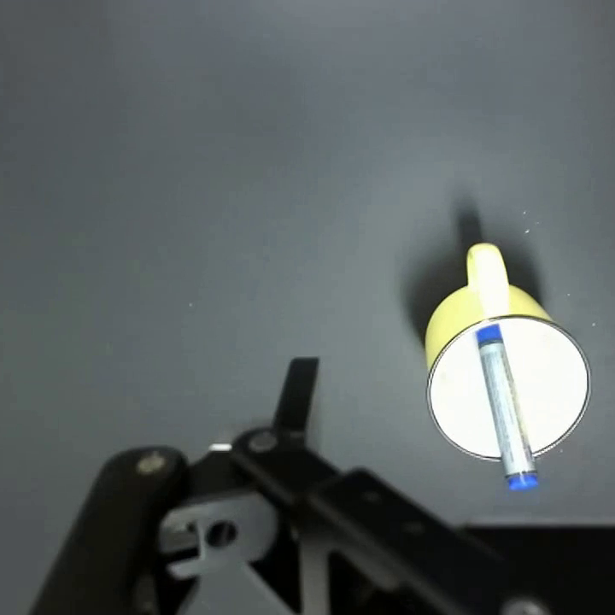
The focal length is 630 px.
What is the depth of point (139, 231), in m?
0.432
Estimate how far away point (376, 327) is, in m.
0.454
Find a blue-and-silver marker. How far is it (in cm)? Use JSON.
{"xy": [518, 462], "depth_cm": 37.0}
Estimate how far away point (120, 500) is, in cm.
9.8
